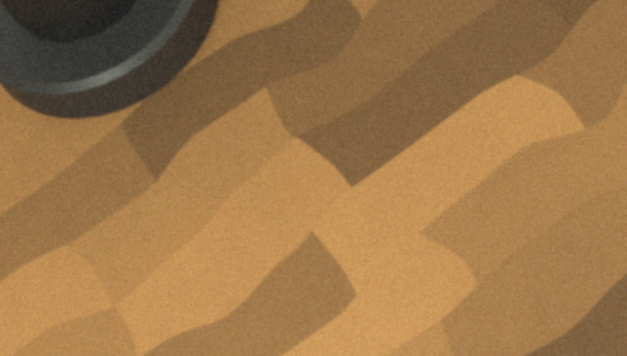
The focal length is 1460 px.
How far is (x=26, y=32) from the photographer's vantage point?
793 mm

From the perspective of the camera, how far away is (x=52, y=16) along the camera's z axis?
76.0 centimetres

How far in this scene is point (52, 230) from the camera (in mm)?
772

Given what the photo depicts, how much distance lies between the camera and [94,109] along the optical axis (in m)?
0.786

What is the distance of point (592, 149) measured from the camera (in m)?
0.705

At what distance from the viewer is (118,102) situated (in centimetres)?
78.4

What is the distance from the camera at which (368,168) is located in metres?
0.735

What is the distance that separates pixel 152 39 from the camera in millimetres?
767

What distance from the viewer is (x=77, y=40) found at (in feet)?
2.561
